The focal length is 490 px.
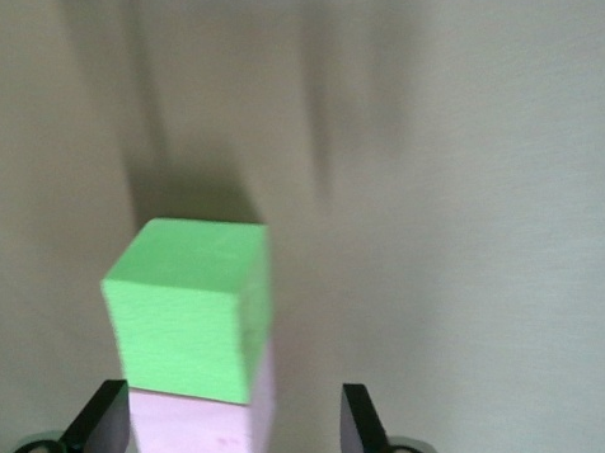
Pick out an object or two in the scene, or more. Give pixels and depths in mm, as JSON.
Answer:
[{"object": "green block", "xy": [188, 303], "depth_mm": 195}]

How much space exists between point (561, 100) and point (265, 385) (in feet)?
0.63

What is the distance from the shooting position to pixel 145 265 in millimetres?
207

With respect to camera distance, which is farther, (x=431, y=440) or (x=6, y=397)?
(x=6, y=397)

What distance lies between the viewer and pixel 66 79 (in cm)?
22.9

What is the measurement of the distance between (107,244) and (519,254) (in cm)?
21.0

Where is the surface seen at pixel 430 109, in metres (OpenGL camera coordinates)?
(0.050, 0.046, -0.198)

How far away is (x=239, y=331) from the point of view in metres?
0.20

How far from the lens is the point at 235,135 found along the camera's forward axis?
8.75 inches

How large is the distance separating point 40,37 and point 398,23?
0.16 meters

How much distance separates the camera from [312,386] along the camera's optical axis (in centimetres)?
28.4

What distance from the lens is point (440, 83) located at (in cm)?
19.2

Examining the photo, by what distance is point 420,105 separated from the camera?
0.20m

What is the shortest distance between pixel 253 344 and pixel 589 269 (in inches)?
5.78

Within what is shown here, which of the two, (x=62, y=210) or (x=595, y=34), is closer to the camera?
(x=595, y=34)

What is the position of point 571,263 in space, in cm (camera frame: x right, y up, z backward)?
(11.2, -1.5, -21.3)

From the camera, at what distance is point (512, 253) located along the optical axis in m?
0.22

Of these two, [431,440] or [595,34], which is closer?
[595,34]
